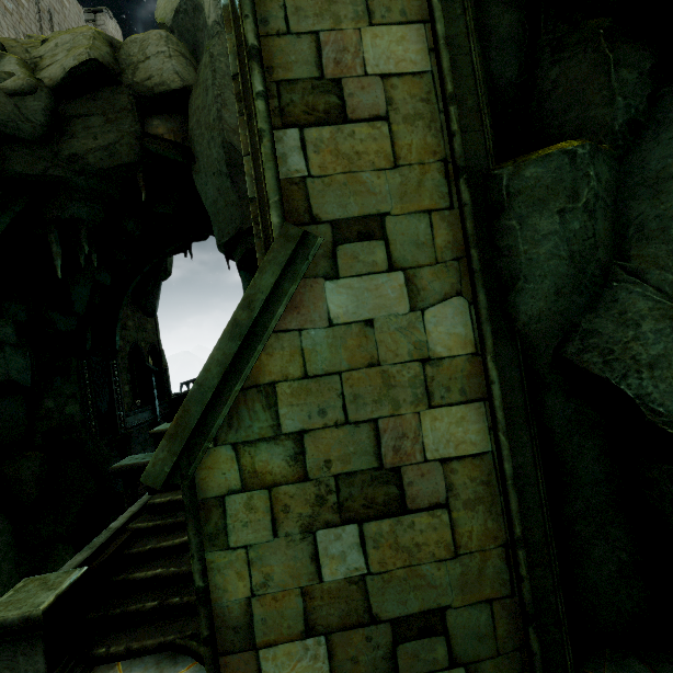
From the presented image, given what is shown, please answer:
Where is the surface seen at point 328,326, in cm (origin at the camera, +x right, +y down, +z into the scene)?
(-7, -8, 289)

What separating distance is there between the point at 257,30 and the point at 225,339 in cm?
254

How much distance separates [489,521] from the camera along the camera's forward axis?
2.92 m

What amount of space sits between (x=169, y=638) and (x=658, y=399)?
638 cm

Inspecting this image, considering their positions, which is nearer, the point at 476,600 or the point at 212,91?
the point at 476,600

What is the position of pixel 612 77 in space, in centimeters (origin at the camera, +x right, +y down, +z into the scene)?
(231, -217, 300)

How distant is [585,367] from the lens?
267 centimetres

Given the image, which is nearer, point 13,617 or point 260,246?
point 260,246

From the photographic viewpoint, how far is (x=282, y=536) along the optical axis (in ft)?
9.10

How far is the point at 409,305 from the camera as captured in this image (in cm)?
295

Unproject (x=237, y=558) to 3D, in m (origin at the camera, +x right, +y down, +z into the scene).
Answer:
(-0.79, 1.76, 2.74)

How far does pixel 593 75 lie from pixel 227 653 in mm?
5692

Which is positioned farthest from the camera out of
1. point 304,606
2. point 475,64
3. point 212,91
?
point 212,91

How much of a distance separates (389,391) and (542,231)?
1.75 meters

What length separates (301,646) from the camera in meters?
2.75

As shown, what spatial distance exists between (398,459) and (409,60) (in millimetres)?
3388

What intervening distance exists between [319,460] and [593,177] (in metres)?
3.04

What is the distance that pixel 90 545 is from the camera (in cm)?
578

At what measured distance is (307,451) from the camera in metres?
2.82

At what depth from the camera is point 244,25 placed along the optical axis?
2.88 meters

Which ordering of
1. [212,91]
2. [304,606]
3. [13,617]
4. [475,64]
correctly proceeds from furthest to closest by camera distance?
[212,91], [13,617], [475,64], [304,606]

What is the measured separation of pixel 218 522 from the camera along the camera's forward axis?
8.99 ft
